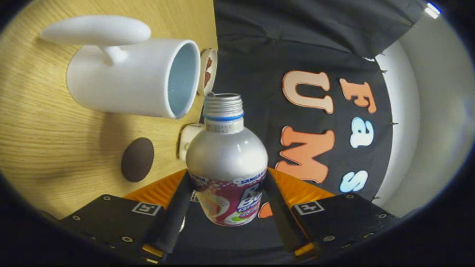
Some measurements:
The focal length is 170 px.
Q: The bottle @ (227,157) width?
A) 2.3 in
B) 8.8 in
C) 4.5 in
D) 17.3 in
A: A
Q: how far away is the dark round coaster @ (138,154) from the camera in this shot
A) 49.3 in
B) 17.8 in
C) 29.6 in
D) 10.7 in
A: D
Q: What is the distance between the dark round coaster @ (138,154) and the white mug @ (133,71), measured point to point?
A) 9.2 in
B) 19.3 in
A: A
